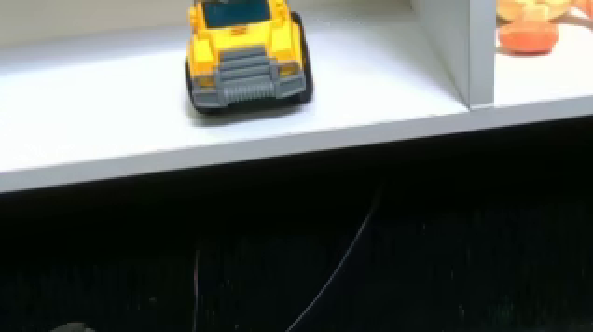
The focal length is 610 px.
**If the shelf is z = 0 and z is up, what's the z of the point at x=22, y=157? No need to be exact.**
~0 cm.

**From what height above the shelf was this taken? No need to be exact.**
~15 cm.

